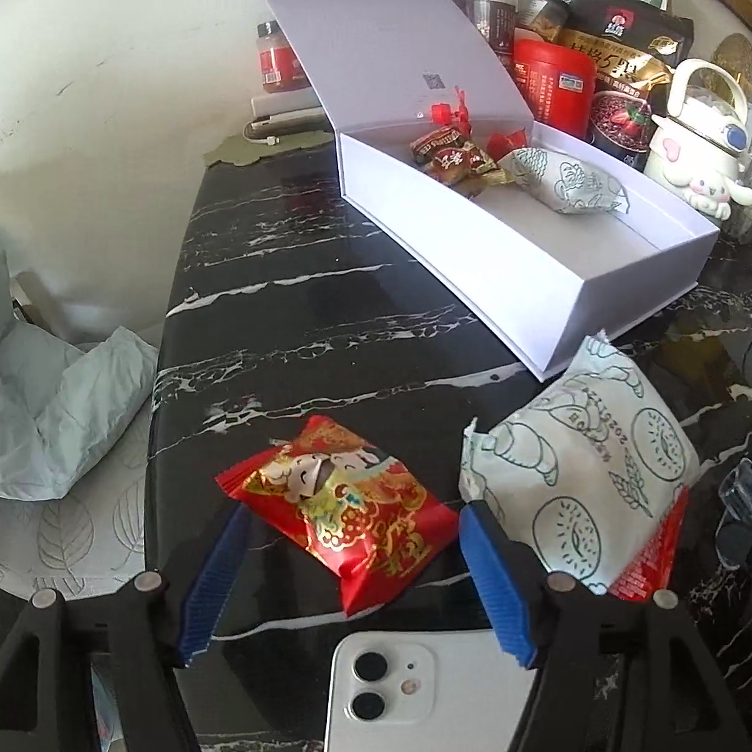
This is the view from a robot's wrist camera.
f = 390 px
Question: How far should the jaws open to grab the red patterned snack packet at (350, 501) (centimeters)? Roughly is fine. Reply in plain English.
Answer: Something like 4 cm.

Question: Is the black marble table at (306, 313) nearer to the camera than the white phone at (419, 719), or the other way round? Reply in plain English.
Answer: I'd say the white phone.

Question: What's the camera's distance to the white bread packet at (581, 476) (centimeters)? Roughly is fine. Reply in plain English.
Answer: Depth: 10 cm.

